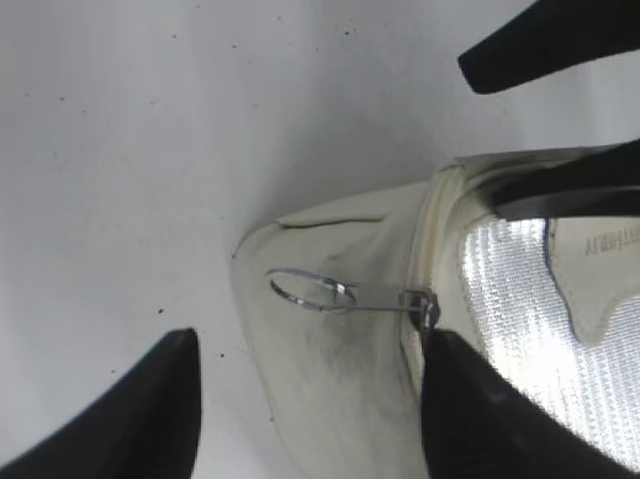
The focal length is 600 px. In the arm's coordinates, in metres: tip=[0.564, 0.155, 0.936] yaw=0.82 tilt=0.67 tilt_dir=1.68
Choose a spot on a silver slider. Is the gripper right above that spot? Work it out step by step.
Silver slider: at (423, 307)
Going straight down, the gripper lands at: (131, 329)
Error right in the picture: about 0.052 m
Error up in the picture: about 0.014 m
Picture right, in the arm's axes = (cos(yaw), sin(yaw)) = (cos(0.82), sin(0.82)) = (0.682, 0.731)
Picture up, in the arm's axes = (-sin(yaw), cos(yaw)) = (-0.731, 0.682)
Move = error right * picture right + error up * picture up = 0.052 * (0.682, 0.731) + 0.014 * (-0.731, 0.682) = (0.025, 0.048) m
Target = tip + move = (0.564, 0.155) + (0.025, 0.048) = (0.589, 0.203) m
Length of the move = sqrt(0.025^2 + 0.048^2) = 0.054 m
Lined up (within 0.02 m)? 0.054 >= 0.02, so no
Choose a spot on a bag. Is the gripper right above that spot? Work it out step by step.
Bag: at (311, 346)
Going straight down, the gripper lands at: (131, 329)
Error right in the picture: about 0.049 m
Error up in the picture: about -0.002 m
Picture right, in the arm's axes = (cos(yaw), sin(yaw)) = (cos(0.82), sin(0.82)) = (0.682, 0.731)
Picture up, in the arm's axes = (-sin(yaw), cos(yaw)) = (-0.731, 0.682)
Move = error right * picture right + error up * picture up = 0.049 * (0.682, 0.731) + (-0.002) * (-0.731, 0.682) = (0.035, 0.034) m
Target = tip + move = (0.564, 0.155) + (0.035, 0.034) = (0.599, 0.189) m
Length of the move = sqrt(0.035^2 + 0.034^2) = 0.049 m
Lined up (within 0.02 m)? 0.049 >= 0.02, so no
